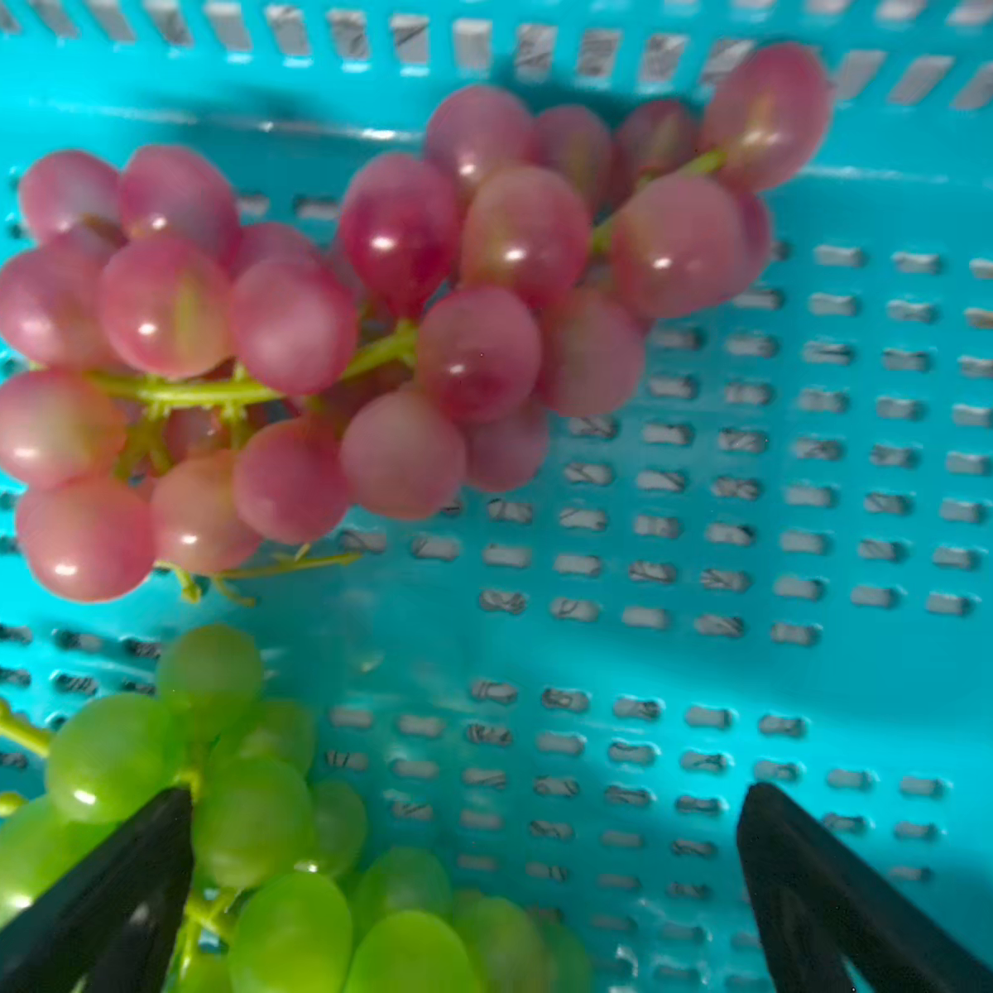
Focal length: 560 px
what's the forward distance to the teal basket near 875,573 from the fingertips along the approach axis
(in inches) Return JSON. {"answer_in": 1.4}
Before approaching the teal basket near 875,573, how far must I move horizontally and vertically to be lined up in inches? Return JSON. Count right and up as positive. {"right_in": 3.4, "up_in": 0.9}
